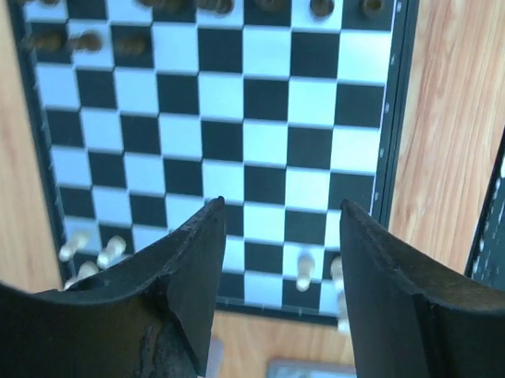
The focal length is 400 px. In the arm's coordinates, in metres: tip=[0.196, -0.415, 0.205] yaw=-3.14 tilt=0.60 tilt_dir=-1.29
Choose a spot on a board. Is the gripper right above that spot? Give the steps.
Board: pixel (199, 103)
Where the gripper would land: (323, 115)
Gap right in the image ≈ -0.099 m
Gap up in the image ≈ 0.006 m
Image right, in the arm's axes = (cos(yaw), sin(yaw)) = (cos(-3.14), sin(-3.14)) = (-1.000, -0.002)
Image up, in the arm's axes = (-sin(yaw), cos(yaw)) = (0.002, -1.000)
Move = gap right × image right + gap up × image up = -0.099 × (-1.000, -0.002) + 0.006 × (0.002, -1.000) = (0.099, -0.006) m
Goal = tip + move = (0.196, -0.415) + (0.099, -0.006) = (0.295, -0.421) m
Distance to move = √(0.099² + (-0.006)²) = 0.099 m
Lined up (within 0.02 m)? 0.099 ≥ 0.02, so no
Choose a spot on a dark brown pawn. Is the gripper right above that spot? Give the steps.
Dark brown pawn: pixel (87, 42)
Where the gripper would land: (323, 115)
Gap right in the image ≈ -0.181 m
Gap up in the image ≈ 0.051 m
Image right, in the arm's axes = (cos(yaw), sin(yaw)) = (cos(-3.14), sin(-3.14)) = (-1.000, -0.002)
Image up, in the arm's axes = (-sin(yaw), cos(yaw)) = (0.002, -1.000)
Move = gap right × image right + gap up × image up = -0.181 × (-1.000, -0.002) + 0.051 × (0.002, -1.000) = (0.181, -0.051) m
Goal = tip + move = (0.196, -0.415) + (0.181, -0.051) = (0.377, -0.466) m
Distance to move = √(0.181² + (-0.051)²) = 0.188 m
Lined up (within 0.02 m)? 0.188 ≥ 0.02, so no
